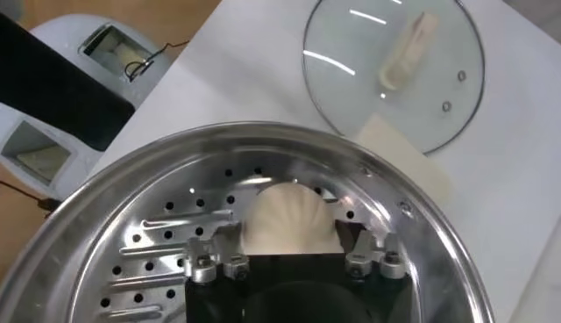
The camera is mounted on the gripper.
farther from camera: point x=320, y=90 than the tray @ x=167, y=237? Yes.
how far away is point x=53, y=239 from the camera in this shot The camera is 16.7cm from point x=53, y=239.
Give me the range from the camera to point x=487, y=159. Roughly 42.8cm.
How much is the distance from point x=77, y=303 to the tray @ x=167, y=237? Just about 7.4cm.
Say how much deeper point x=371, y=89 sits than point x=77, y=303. Approximately 20.0cm.
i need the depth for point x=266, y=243 Approximately 22.4cm.
